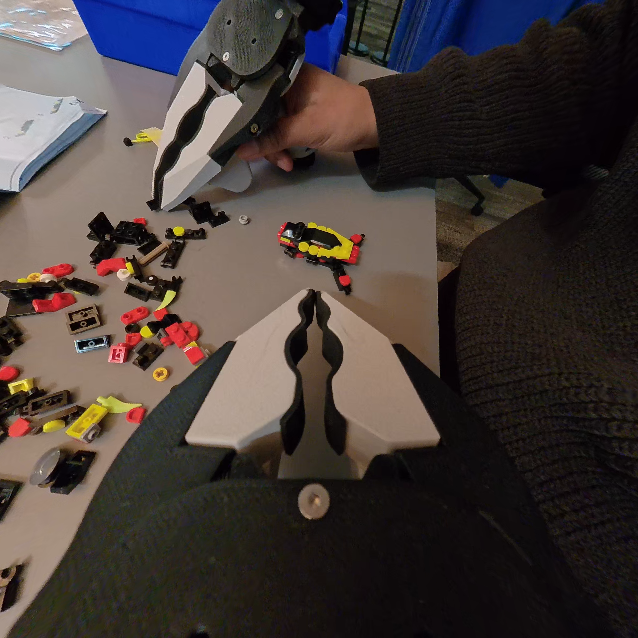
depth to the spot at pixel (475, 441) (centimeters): 6
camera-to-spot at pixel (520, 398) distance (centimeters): 14
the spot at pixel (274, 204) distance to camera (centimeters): 25
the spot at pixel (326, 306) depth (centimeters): 12
